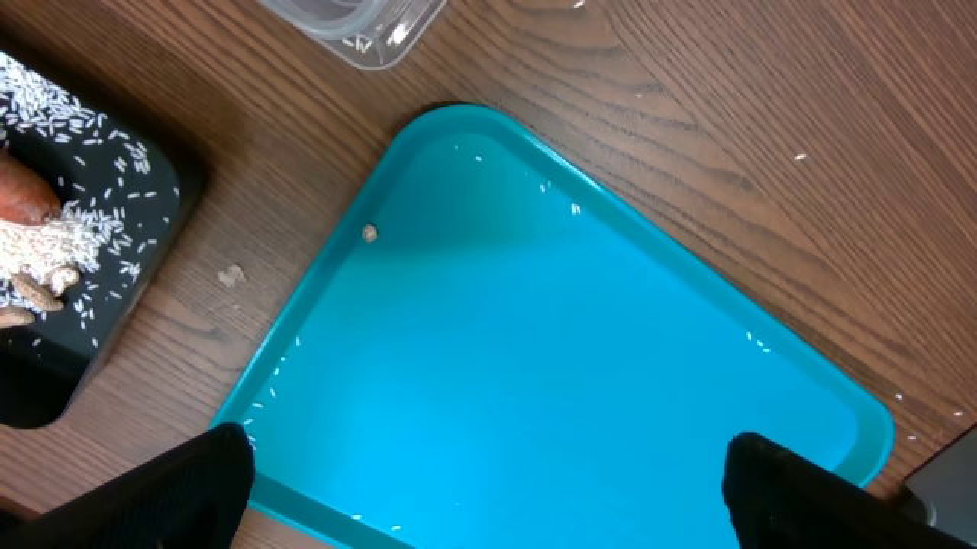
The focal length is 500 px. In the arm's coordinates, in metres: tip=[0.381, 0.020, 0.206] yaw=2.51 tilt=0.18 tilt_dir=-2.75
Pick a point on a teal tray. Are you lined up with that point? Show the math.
Teal tray: pixel (513, 371)
Spot straight below the gripper: (455, 229)
Error right in the picture: about 0.037 m
Error up in the picture: about -0.097 m
Picture right, in the arm's axes = (cos(yaw), sin(yaw)) = (cos(2.51), sin(2.51)) = (-0.807, 0.590)
Picture up, in the arm's axes = (-sin(yaw), cos(yaw)) = (-0.590, -0.807)
Move = error right * picture right + error up * picture up = 0.037 * (-0.807, 0.590) + (-0.097) * (-0.590, -0.807) = (0.027, 0.100) m
Target = tip + move = (0.381, 0.020) + (0.027, 0.100) = (0.408, 0.120) m
Length of the move = sqrt(0.027^2 + 0.100^2) = 0.104 m
Lined up (within 0.02 m)? 0.104 >= 0.02, so no
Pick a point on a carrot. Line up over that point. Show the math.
Carrot: pixel (28, 199)
Spot straight below the gripper: (455, 229)
Error right in the picture: about -0.222 m
Error up in the picture: about 0.020 m
Picture right, in the arm's axes = (cos(yaw), sin(yaw)) = (cos(2.51), sin(2.51)) = (-0.807, 0.590)
Picture up, in the arm's axes = (-sin(yaw), cos(yaw)) = (-0.590, -0.807)
Move = error right * picture right + error up * picture up = -0.222 * (-0.807, 0.590) + 0.020 * (-0.590, -0.807) = (0.167, -0.147) m
Target = tip + move = (0.381, 0.020) + (0.167, -0.147) = (0.548, -0.127) m
Length of the move = sqrt(0.167^2 + (-0.147)^2) = 0.222 m
Lined up before moving (within 0.02 m)? 0.222 >= 0.02, so no
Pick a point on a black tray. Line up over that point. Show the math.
Black tray: pixel (52, 359)
Spot straight below the gripper: (455, 229)
Error right in the picture: about -0.246 m
Error up in the picture: about -0.080 m
Picture right, in the arm's axes = (cos(yaw), sin(yaw)) = (cos(2.51), sin(2.51)) = (-0.807, 0.590)
Picture up, in the arm's axes = (-sin(yaw), cos(yaw)) = (-0.590, -0.807)
Move = error right * picture right + error up * picture up = -0.246 * (-0.807, 0.590) + (-0.080) * (-0.590, -0.807) = (0.246, -0.081) m
Target = tip + move = (0.381, 0.020) + (0.246, -0.081) = (0.627, -0.061) m
Length of the move = sqrt(0.246^2 + (-0.081)^2) = 0.259 m
Lined up before moving (within 0.02 m)? 0.259 >= 0.02, so no
